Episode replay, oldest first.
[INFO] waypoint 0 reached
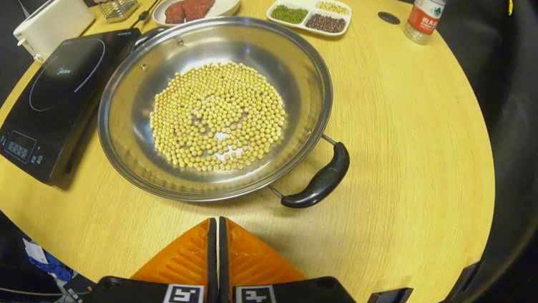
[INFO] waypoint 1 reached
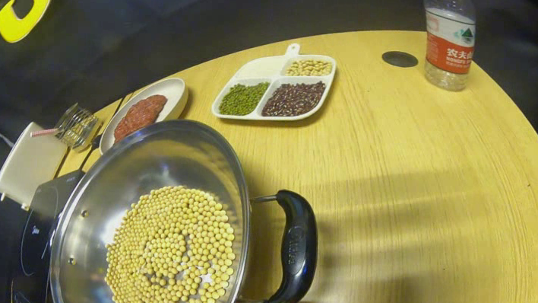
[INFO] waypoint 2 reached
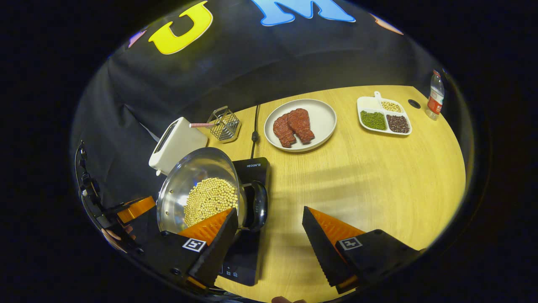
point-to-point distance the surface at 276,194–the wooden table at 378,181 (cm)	23
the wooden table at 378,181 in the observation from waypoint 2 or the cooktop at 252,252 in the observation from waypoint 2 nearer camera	cooktop
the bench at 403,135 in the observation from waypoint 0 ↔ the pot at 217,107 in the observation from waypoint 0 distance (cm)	26
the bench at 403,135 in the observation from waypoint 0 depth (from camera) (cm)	28
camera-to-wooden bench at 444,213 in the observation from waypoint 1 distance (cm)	16
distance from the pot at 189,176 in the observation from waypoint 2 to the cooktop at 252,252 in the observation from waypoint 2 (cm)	24
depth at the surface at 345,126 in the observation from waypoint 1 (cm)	26
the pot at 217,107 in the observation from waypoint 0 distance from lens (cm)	29
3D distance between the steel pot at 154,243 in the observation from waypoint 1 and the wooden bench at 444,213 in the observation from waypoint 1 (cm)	28
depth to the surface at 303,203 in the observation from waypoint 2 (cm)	26
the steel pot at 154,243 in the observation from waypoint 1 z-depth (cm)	22
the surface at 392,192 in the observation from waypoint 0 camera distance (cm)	25
